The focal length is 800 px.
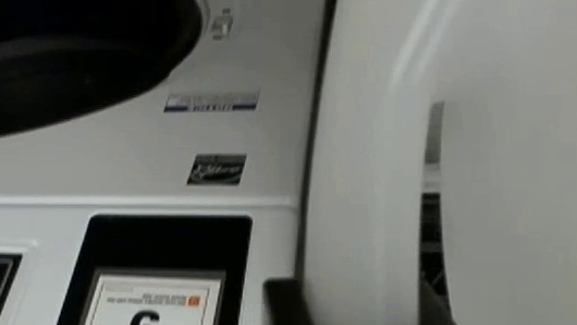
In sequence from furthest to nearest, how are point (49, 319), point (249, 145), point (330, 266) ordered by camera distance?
point (249, 145) → point (49, 319) → point (330, 266)

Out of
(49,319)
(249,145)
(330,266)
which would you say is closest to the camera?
(330,266)

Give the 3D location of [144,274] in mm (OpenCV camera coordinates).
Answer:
(-89, 68, 480)

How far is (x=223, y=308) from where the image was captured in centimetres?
45.9

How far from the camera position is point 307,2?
791 mm

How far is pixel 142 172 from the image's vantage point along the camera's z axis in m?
0.561

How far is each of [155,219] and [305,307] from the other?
1.245 ft

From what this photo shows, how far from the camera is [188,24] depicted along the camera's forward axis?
0.805m

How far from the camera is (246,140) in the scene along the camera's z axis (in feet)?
1.948

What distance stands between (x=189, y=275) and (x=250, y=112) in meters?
0.185

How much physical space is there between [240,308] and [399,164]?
32.4 cm

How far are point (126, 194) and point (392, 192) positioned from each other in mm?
413

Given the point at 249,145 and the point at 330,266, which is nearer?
the point at 330,266

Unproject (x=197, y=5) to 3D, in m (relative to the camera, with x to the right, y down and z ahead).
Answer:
(-0.095, -0.159, 0.834)

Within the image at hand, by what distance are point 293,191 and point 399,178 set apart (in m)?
0.389

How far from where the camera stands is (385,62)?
0.150 metres

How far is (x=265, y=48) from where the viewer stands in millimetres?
719

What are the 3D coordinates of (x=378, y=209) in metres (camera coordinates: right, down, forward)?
(0.016, 0.009, 0.148)

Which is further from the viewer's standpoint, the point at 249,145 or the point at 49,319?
the point at 249,145

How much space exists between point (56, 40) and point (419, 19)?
906 millimetres

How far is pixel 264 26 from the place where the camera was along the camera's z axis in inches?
29.81

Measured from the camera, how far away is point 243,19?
30.48 inches
